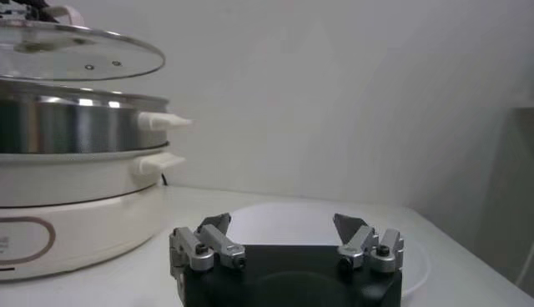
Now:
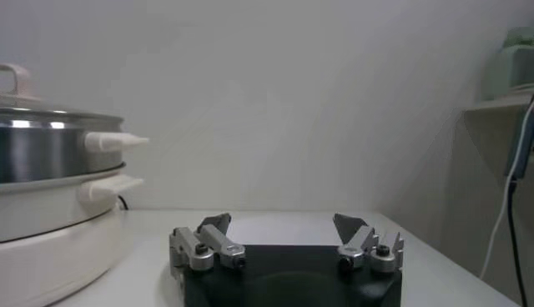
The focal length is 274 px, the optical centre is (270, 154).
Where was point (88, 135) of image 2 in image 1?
[140, 115]
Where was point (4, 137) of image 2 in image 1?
[72, 113]
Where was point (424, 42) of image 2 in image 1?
[480, 30]
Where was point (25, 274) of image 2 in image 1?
[86, 233]
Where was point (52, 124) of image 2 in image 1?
[109, 103]
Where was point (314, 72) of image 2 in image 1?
[354, 61]
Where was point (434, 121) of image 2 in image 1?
[482, 117]
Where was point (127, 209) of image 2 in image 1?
[166, 185]
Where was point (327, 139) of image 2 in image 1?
[363, 130]
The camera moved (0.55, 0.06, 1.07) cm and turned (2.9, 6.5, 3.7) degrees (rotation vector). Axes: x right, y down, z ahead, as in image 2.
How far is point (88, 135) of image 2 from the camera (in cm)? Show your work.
In image 1: (140, 115)
Lens distortion: small
Corrected for the turn = (140, 115) rotated by (-2.9, -6.5, -3.7) degrees = (98, 137)
Shift in x = 98 − 88 = 10 px
Pixels from centre = 98 − 270 = -172 px
Depth = (focal length × move right − pixels from centre × move ahead) / shift = (274 × 0.55 − (-172) × 1.07) / 10 = (150.7 − (-184.04)) / 10 = 334.74 / 10 = 33.5 cm
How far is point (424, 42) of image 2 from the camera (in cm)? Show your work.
In image 1: (480, 30)
Lens distortion: small
Corrected for the turn = (480, 30) rotated by (-2.9, -6.5, -3.7) degrees = (424, 44)
Shift in y = 44 − 42 = 2 px, too small to triangulate
Estimated depth ≈ 70.5 cm
